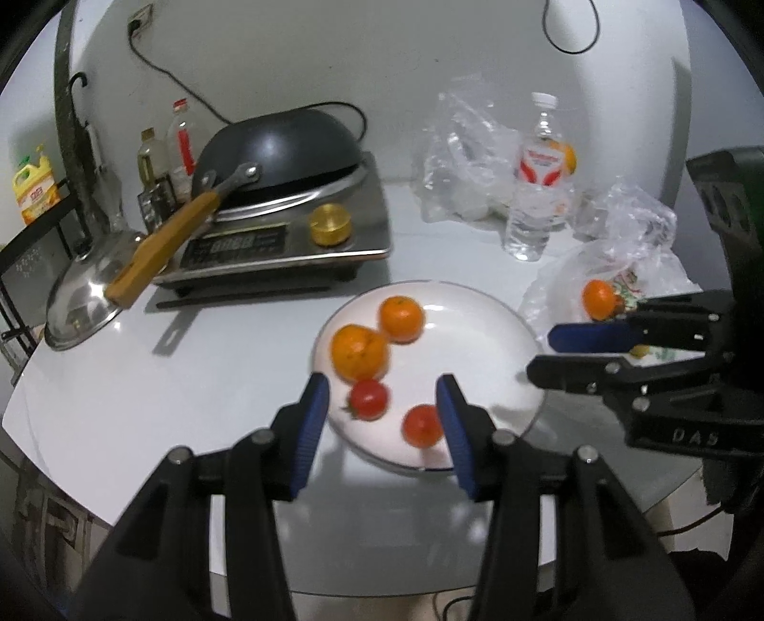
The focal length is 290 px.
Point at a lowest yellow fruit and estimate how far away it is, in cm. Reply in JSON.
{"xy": [359, 347], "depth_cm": 19.7}
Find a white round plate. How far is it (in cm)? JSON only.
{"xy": [473, 337], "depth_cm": 25.2}
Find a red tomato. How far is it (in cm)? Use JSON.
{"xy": [423, 430], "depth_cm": 16.7}
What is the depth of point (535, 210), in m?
0.317
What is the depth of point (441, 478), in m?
0.166
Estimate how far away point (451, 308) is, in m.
0.268
